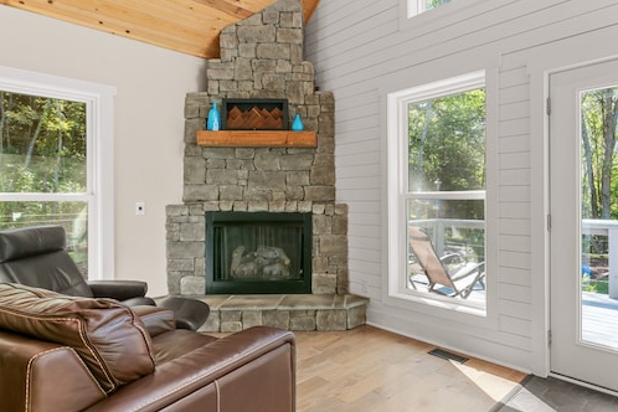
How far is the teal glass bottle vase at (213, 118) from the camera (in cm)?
374.8
